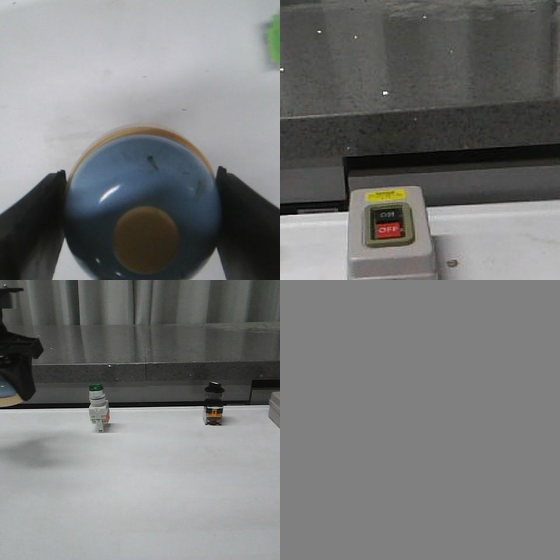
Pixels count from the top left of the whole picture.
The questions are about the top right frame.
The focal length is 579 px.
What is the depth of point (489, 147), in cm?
47.9
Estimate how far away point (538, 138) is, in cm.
47.0
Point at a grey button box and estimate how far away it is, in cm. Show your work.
Location: (391, 253)
Endpoints: (348, 254), (436, 249)
Apparent size = sqrt((436 - 348)**2 + (254 - 249)**2) = 88 px
True size ~ 5.7 cm
Distance from the camera = focal length * true size / apparent size = 579 * 5.7 / 88 = 37.5 cm
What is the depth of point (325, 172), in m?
0.52
